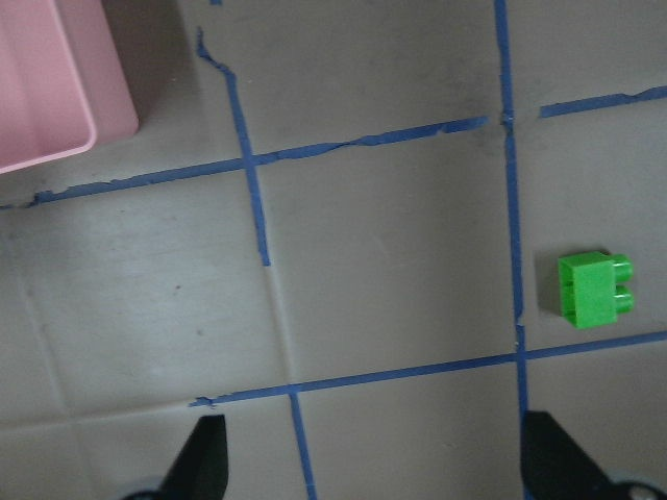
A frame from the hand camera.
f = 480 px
**The green block — how far ahead of the fingertips along the approach axis (inches)? Leave out the unit.**
11.3

**Which way, and how far, should the hand shift sideways to be centered on the green block (inches)? Leave out the unit. Count right as positive.**
8.9

